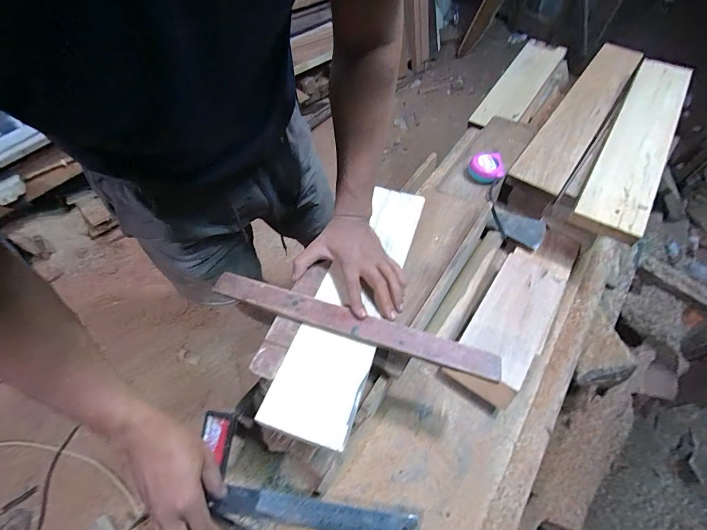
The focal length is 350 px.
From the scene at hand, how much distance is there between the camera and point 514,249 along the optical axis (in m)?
0.663

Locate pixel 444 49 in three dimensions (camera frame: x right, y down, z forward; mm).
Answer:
(624, -1473, 2365)

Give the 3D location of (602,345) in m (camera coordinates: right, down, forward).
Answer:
(0.522, 0.170, 0.724)

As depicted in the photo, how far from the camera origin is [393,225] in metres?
0.593

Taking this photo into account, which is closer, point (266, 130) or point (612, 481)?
point (266, 130)

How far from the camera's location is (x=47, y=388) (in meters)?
0.339

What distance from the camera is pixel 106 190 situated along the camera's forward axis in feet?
1.596

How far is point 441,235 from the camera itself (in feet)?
2.119

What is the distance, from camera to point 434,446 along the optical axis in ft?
1.674

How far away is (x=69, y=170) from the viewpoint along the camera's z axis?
3.833 feet

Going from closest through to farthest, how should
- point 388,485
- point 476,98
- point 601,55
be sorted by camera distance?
1. point 388,485
2. point 601,55
3. point 476,98

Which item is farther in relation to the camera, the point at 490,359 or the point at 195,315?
the point at 195,315

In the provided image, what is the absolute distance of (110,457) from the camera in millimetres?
1055

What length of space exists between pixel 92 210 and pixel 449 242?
1.382 m

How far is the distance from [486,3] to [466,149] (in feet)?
6.936

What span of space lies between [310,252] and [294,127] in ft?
0.774

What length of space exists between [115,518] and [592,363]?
1313 mm

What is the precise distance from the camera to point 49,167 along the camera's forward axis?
112.5cm

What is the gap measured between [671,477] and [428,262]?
1396 millimetres

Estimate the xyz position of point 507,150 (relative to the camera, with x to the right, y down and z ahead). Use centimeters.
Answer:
(34.8, -25.9, 78.2)

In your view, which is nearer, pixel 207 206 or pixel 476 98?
pixel 207 206

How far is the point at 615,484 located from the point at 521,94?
134.1 centimetres

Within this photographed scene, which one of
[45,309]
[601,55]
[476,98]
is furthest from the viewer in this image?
[476,98]
